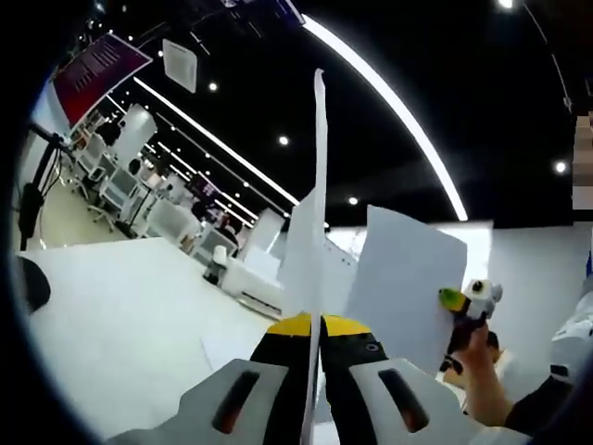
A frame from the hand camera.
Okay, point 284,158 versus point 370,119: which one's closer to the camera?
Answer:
point 370,119
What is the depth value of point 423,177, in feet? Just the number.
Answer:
7.8
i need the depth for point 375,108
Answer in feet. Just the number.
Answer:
6.2
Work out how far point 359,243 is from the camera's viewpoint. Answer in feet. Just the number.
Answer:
13.3
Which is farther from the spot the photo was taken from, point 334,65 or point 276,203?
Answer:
point 276,203
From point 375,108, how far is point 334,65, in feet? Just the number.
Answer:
2.3
